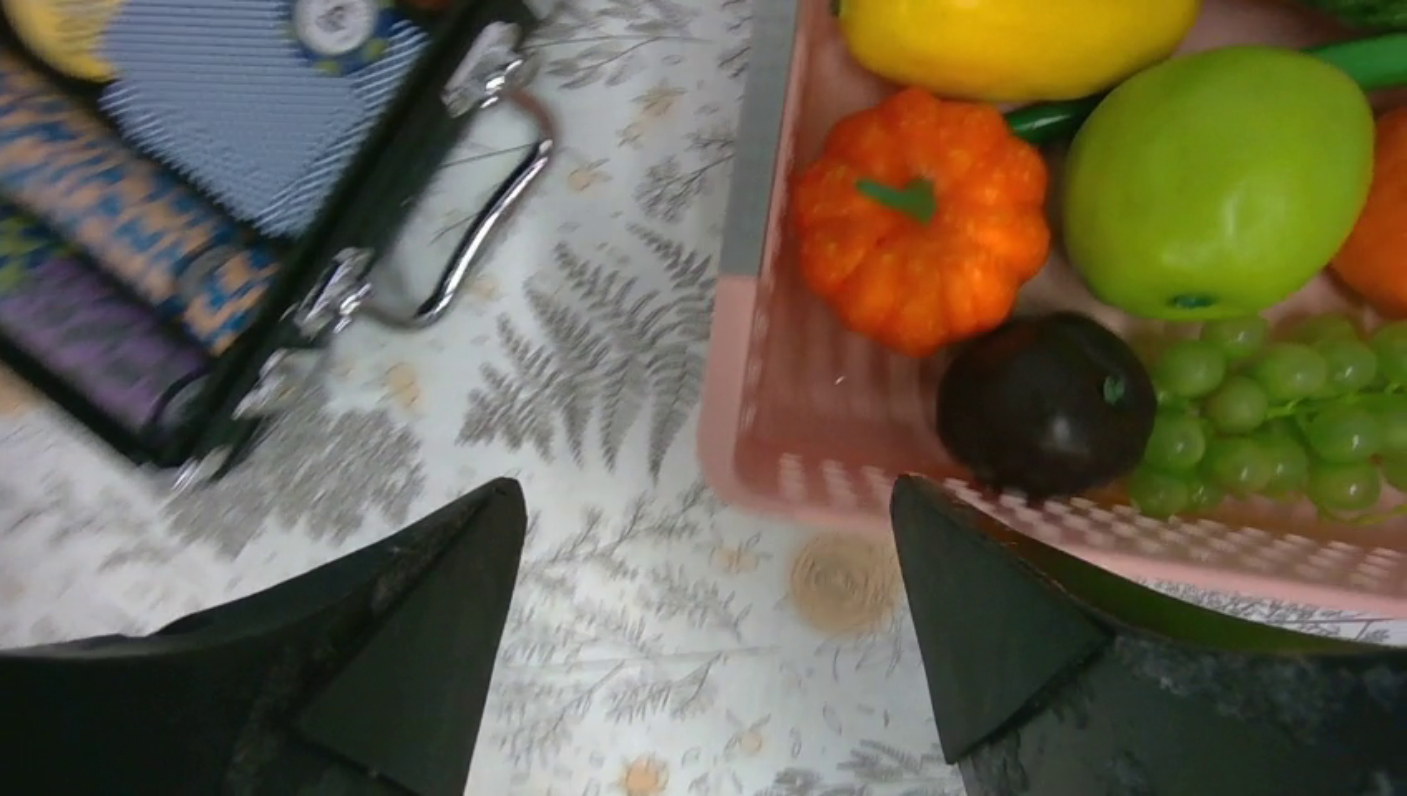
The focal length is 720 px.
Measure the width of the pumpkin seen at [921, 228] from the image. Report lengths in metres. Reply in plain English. Edge to edge, the pumpkin seen at [921, 228] spans 0.080 m.
